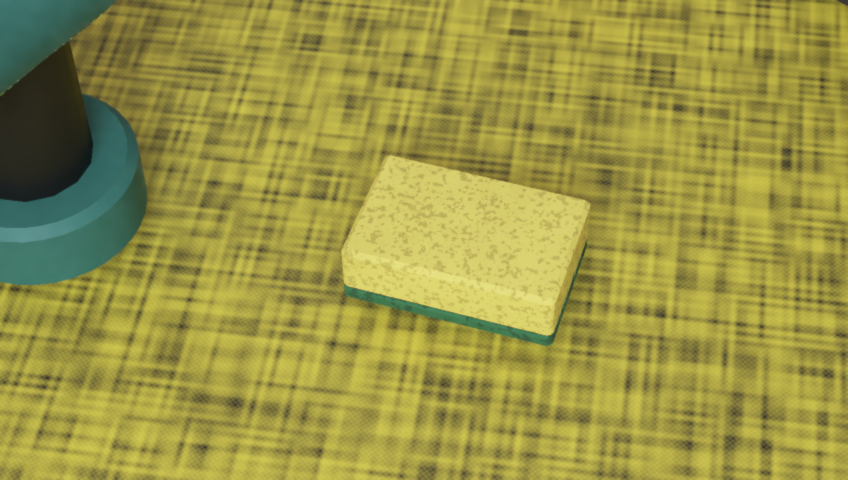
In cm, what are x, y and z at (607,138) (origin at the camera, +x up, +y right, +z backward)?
(4.5, 8.1, -76.7)

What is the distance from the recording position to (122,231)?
2.361 ft

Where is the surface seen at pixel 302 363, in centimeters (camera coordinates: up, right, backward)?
(-4.9, -4.8, -69.0)

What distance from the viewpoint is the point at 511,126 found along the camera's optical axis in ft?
2.54

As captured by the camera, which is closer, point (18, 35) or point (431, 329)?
point (18, 35)

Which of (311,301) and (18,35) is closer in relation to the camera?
(18,35)

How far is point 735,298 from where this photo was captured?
0.71 m

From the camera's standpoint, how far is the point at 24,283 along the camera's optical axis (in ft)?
2.34

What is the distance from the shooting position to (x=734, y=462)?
0.66m

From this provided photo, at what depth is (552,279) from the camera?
0.68m

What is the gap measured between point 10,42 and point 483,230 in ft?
0.65

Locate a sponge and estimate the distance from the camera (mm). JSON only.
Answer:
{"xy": [466, 249], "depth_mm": 690}

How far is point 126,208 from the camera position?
2.347 ft

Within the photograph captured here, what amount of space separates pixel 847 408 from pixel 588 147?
167 millimetres

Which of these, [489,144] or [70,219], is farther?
[489,144]

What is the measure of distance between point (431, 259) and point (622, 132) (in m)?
0.13

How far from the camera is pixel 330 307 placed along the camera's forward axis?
2.324 ft

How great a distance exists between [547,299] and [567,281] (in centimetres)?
2.3
